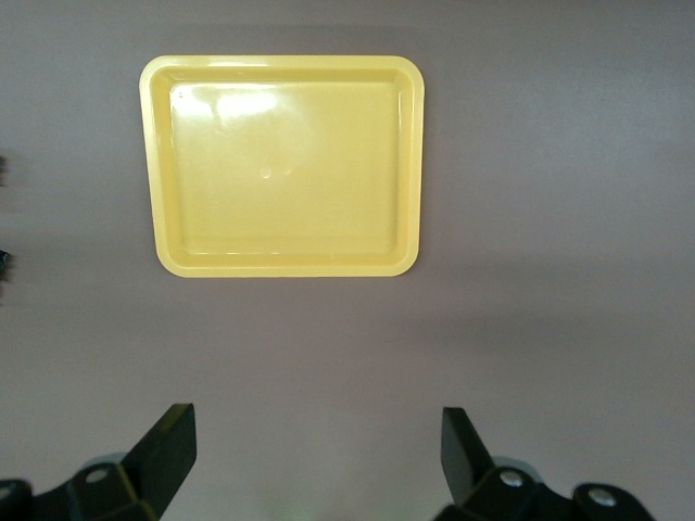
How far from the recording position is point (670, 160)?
542 mm

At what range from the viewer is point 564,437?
63.2cm

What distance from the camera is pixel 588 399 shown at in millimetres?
618

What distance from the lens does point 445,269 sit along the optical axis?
57.1cm

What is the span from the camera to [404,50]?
0.510m

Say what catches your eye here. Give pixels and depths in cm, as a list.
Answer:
- yellow tray (159, 163): 51.1 cm

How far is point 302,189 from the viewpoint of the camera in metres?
0.546

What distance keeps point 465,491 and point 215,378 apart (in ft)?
1.788

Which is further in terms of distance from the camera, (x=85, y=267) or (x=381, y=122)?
(x=85, y=267)

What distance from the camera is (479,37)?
1.664 ft

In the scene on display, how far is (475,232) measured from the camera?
0.561 m

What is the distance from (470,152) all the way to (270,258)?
0.965 feet

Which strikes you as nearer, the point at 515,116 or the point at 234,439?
the point at 515,116

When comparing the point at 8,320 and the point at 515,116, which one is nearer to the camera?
the point at 515,116

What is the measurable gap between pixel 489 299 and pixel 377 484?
13.23 inches

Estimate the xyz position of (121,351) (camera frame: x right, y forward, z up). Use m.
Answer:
(-0.326, 0.592, -0.126)

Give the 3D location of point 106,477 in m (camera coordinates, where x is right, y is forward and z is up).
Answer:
(-0.062, 0.105, -0.054)

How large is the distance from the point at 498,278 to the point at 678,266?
0.250 meters
